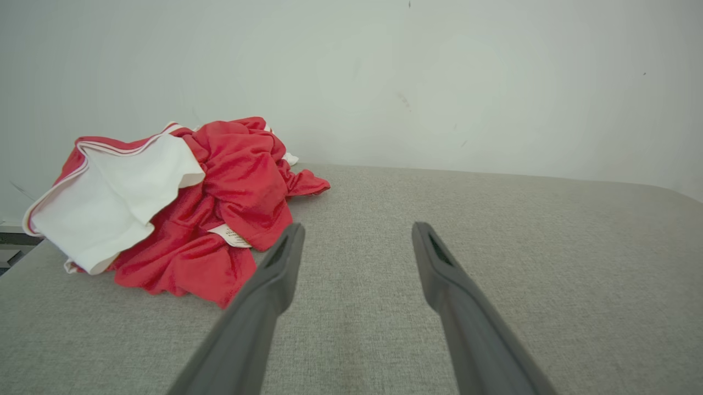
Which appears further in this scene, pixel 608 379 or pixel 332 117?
pixel 332 117

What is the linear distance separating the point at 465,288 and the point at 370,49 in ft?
1.735

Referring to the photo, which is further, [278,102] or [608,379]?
[278,102]

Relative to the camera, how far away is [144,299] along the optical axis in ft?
0.649

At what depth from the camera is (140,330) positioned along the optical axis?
0.588ft

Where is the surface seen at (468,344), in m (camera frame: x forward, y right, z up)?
(0.061, 0.028, -0.036)

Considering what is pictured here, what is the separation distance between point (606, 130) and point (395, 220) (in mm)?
700

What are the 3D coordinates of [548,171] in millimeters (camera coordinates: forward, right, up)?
(680, 514, 45)

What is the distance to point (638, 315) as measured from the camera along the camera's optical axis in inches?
8.25

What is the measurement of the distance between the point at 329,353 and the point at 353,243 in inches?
3.98

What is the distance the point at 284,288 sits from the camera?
80mm

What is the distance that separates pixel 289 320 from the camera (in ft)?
0.626

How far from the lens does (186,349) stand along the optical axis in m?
0.171

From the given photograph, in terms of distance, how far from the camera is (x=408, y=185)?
1.185 ft

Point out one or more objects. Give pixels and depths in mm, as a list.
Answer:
- garment (219, 197): 232 mm

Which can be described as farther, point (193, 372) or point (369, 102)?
point (369, 102)

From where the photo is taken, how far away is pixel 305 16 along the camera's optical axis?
47.8cm

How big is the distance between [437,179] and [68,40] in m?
0.700
